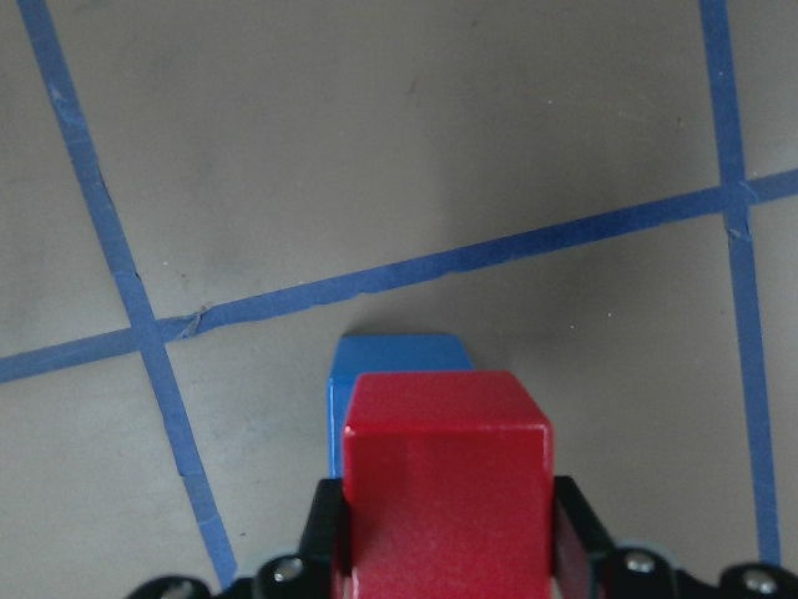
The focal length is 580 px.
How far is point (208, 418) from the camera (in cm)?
23.6
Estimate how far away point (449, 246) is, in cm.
22.5
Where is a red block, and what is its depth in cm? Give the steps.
Location: (450, 461)
Opposite edges: (344, 484), (552, 484)
Size in the image = 552 - 344 = 208 px
True size: about 5.1 cm
Depth = focal length * true size / size in the image = 580 * 5.1 / 208 = 14.2 cm
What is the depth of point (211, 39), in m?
0.206
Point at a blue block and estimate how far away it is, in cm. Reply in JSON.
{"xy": [362, 355], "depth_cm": 20.8}
